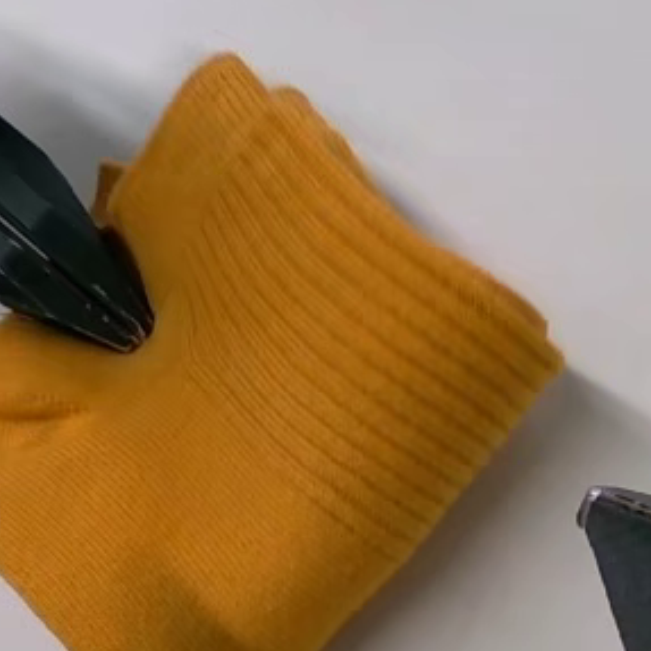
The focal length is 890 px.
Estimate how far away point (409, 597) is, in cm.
13.7
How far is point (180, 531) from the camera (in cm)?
14.0
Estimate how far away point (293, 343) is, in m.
0.136
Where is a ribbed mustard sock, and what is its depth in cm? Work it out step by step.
Location: (209, 491)
Edges: (34, 606), (394, 213)
Apparent size = sqrt((394 - 34)^2 + (606 - 213)^2) = 533 px
True size ≈ 8.3 cm
Distance from the camera = focal length * true size / apparent size = 890 * 8.3 / 533 = 13.9 cm
